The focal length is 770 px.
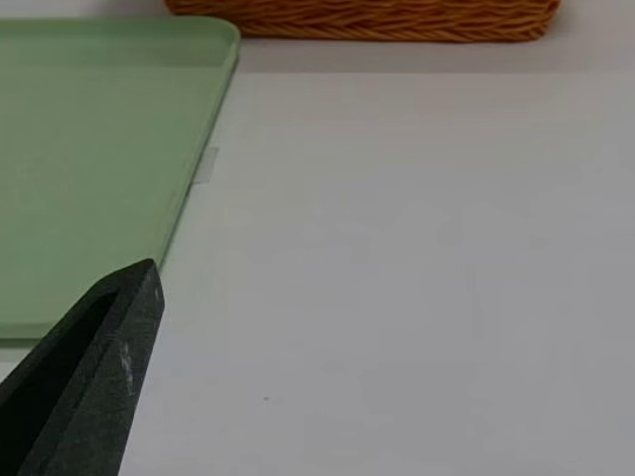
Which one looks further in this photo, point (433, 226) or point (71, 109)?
point (71, 109)

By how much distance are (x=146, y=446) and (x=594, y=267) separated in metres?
0.175

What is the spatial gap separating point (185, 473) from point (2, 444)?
14.4 centimetres

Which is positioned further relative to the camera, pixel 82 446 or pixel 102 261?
pixel 102 261

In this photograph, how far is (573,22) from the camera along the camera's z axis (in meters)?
0.474

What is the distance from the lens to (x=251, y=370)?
0.254m

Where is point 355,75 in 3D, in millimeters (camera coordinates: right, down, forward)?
(22, -88, 429)

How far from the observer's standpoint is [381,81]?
0.422 metres

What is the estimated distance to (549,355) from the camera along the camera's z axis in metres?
0.249

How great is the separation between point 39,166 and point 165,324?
5.13 inches

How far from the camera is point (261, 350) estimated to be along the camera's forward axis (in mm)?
261

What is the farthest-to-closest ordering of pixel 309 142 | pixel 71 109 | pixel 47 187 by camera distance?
pixel 71 109 → pixel 309 142 → pixel 47 187

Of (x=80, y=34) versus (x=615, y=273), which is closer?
(x=615, y=273)

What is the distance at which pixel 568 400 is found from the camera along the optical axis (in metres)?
0.233

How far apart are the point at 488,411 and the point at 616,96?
9.01 inches

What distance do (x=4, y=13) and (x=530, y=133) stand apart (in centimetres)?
36.0

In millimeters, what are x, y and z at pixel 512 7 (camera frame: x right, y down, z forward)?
(110, -128, 434)

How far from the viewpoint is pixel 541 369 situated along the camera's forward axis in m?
0.244

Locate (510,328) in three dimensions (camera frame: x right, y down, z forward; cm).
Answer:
(6.8, 3.2, 26.1)

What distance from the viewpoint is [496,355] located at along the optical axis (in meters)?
0.251

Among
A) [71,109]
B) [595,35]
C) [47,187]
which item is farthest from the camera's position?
[595,35]

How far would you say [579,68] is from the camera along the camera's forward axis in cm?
42.2
